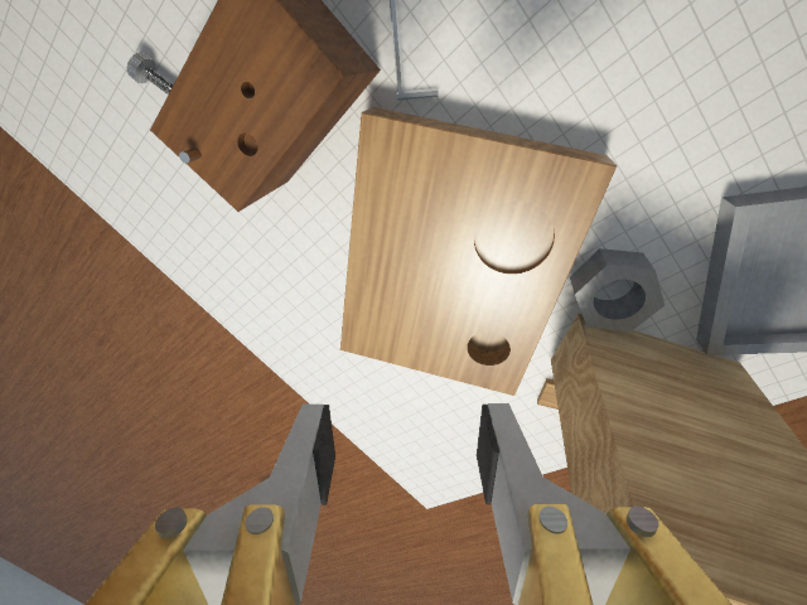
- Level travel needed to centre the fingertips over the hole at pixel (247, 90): 108 millimetres
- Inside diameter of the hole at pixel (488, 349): 26 millimetres
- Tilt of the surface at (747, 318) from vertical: 90 degrees
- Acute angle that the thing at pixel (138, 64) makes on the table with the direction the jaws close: 36 degrees
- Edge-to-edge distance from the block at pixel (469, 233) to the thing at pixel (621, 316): 7 millimetres
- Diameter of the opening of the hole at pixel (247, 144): 9 millimetres
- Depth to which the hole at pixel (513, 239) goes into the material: 4 millimetres
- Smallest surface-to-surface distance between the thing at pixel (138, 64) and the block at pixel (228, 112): 19 millimetres
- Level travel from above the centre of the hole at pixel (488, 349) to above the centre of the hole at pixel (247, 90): 177 millimetres
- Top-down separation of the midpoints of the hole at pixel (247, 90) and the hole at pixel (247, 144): 21 millimetres
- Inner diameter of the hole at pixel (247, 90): 6 millimetres
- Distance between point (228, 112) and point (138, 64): 85 millimetres
